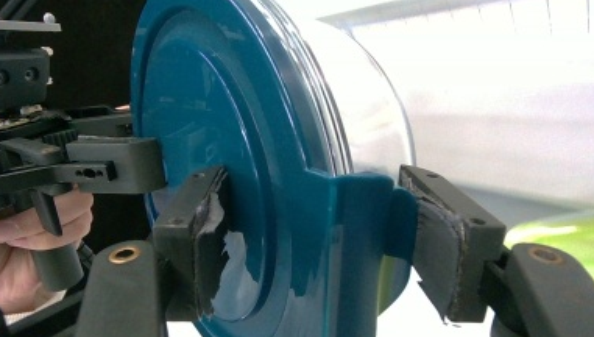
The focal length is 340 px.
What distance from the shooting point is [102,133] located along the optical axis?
0.205m

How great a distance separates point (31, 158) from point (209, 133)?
9.6 centimetres

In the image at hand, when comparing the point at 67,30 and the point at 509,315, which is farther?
the point at 67,30

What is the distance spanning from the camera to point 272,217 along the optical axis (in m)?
0.084

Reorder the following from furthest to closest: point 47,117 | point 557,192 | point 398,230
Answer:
point 557,192 → point 47,117 → point 398,230

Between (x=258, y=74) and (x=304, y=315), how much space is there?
5.8 cm

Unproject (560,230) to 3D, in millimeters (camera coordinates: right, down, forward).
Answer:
(157, 37, 207)

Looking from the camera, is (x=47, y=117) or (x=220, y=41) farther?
(x=47, y=117)

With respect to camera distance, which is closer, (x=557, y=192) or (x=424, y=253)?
(x=424, y=253)

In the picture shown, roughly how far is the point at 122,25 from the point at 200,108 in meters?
1.115

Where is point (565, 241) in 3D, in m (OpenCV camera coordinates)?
(0.158, 0.043, 0.205)

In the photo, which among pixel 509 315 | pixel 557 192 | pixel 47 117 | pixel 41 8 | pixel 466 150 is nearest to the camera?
pixel 509 315

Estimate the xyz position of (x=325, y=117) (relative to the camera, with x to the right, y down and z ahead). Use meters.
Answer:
(0.006, -0.012, 0.078)

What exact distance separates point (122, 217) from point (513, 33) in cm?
115.8

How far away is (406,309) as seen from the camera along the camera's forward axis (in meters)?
0.285

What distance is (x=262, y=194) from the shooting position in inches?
3.28

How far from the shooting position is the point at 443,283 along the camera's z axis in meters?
0.074

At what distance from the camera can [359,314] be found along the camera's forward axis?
73 millimetres

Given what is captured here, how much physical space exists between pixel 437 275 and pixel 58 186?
0.510ft

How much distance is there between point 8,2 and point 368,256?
1092 millimetres

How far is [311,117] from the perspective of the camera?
75mm

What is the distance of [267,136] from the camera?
0.267ft

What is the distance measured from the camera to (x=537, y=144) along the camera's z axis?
274mm
